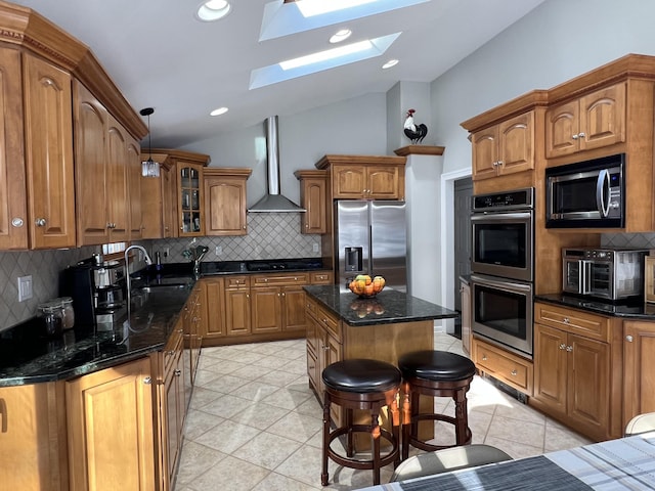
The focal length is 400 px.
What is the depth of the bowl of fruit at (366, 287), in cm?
286.7
